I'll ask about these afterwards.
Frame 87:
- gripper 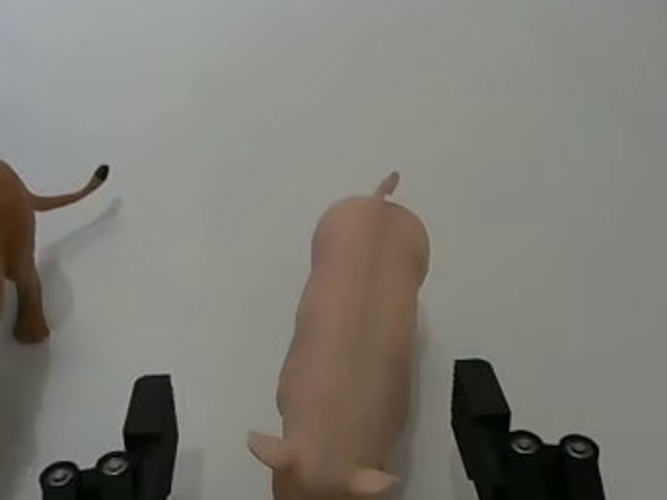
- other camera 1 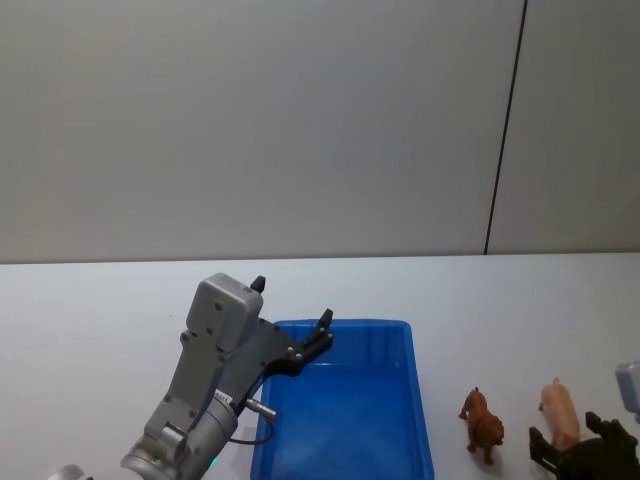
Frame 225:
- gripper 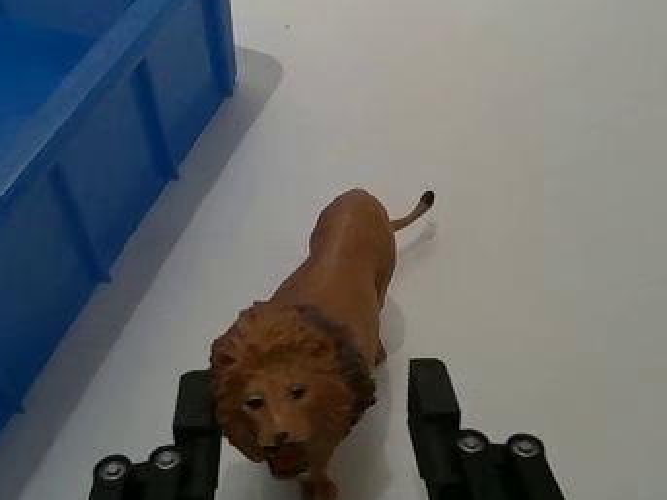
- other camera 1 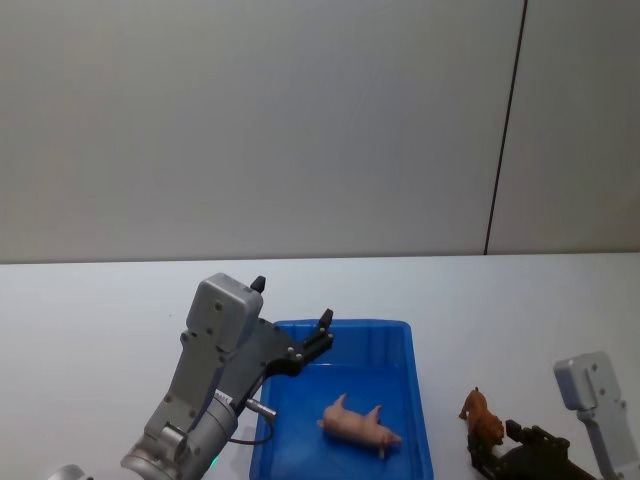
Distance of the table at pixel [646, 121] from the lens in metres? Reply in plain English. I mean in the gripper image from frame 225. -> The camera is separated from the table at pixel [646, 121] by 0.281 m.
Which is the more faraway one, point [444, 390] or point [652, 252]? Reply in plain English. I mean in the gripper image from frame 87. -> Depth comparison of point [444, 390] and point [652, 252]: the farther is point [652, 252].
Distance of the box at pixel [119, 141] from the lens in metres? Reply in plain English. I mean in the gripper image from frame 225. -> The distance between the lens and the box at pixel [119, 141] is 0.221 m.
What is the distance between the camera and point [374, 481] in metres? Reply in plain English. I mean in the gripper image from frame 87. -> From the lens, point [374, 481] is about 0.157 m away.
